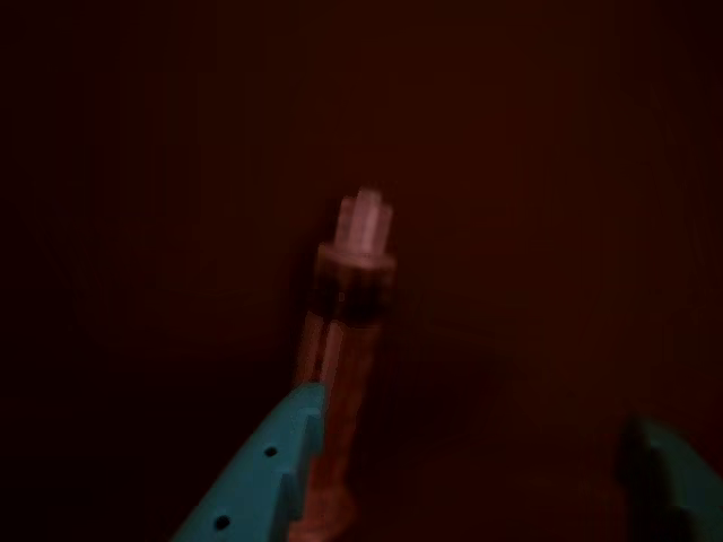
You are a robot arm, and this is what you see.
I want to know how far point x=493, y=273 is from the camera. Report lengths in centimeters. 13.6
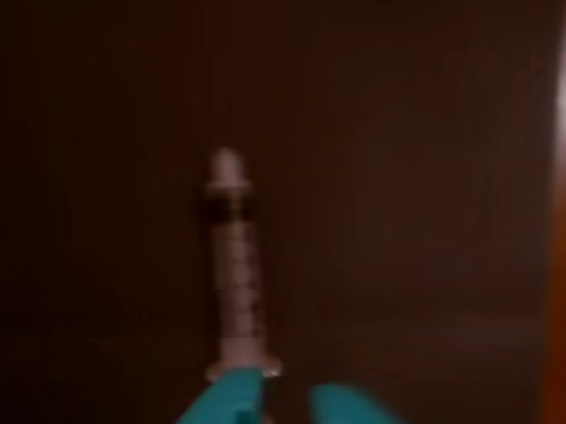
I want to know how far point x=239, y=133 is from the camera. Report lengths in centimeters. 16.4
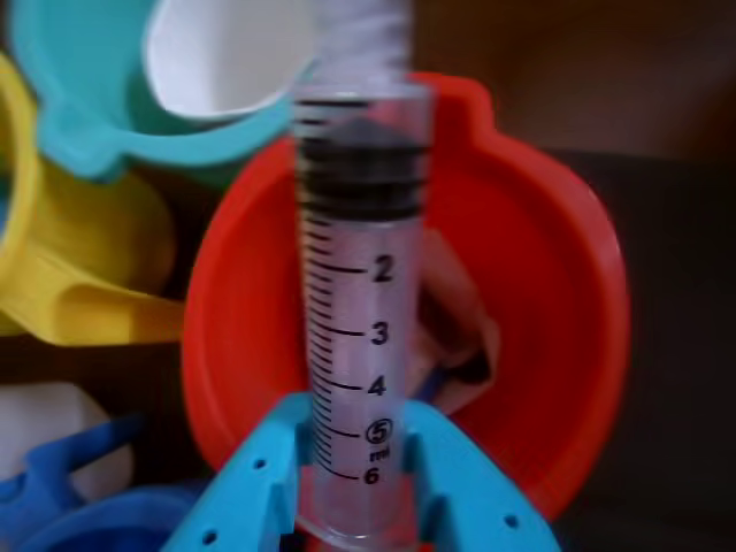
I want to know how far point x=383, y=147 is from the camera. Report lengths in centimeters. 7.8
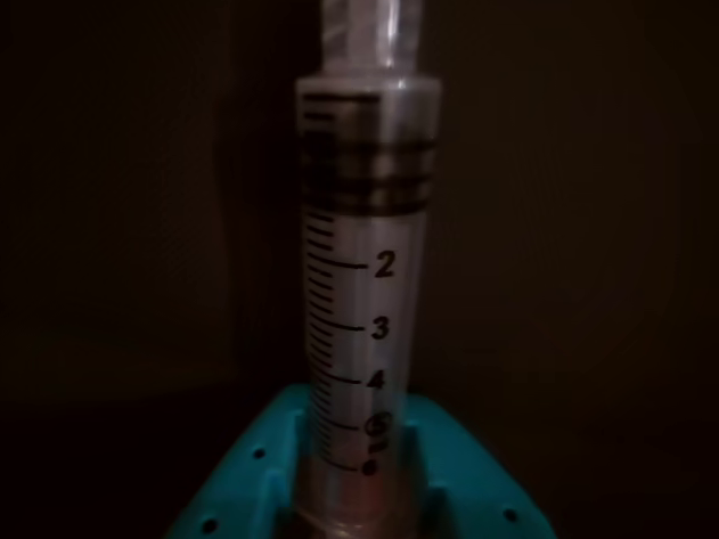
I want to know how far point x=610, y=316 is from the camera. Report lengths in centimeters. 12.3
